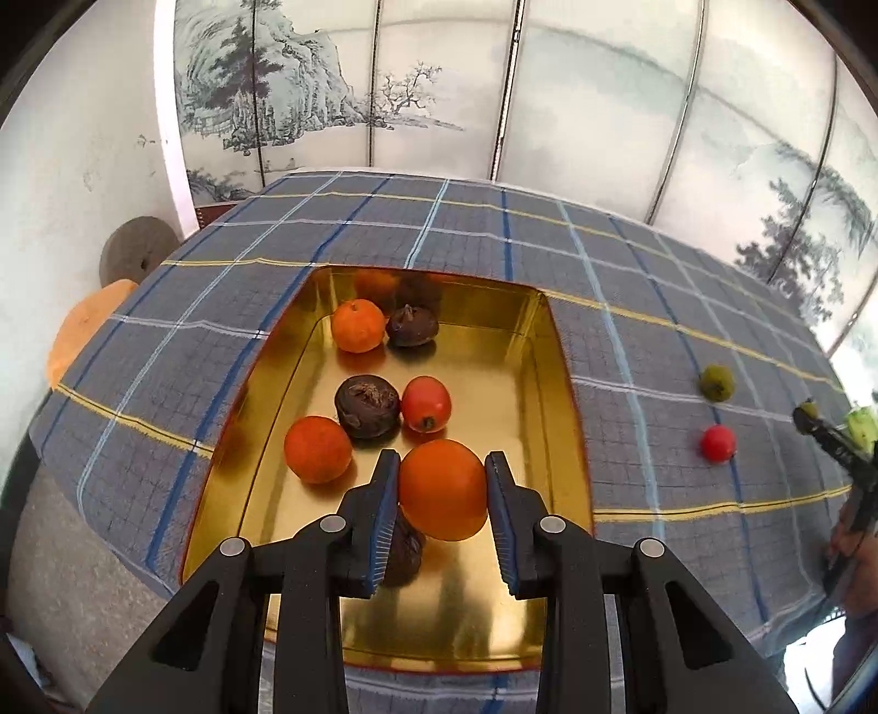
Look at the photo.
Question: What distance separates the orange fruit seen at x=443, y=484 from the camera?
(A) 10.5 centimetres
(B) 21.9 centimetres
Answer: (A)

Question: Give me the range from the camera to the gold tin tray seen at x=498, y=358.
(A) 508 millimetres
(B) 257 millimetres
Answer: (B)

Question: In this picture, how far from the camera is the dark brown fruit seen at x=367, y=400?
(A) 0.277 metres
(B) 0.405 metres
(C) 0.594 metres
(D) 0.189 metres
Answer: (D)

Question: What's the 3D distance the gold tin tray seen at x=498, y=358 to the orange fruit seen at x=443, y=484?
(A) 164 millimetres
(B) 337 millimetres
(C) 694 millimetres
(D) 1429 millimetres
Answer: (A)

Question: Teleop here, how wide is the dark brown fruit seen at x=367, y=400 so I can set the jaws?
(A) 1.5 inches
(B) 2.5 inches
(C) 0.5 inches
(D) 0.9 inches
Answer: (A)

